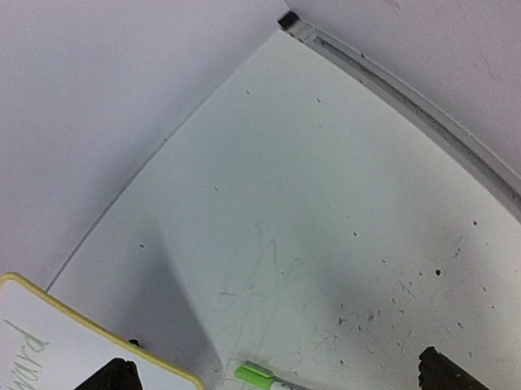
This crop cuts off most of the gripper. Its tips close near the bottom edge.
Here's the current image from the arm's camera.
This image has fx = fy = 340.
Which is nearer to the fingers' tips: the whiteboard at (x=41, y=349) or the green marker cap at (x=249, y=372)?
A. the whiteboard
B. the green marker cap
B.

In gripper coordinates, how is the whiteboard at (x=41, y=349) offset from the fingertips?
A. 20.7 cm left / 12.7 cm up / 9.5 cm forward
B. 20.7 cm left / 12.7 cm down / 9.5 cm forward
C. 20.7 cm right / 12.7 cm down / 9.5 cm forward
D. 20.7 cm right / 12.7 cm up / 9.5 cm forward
B.

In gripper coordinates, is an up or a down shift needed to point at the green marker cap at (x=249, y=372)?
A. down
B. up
A.

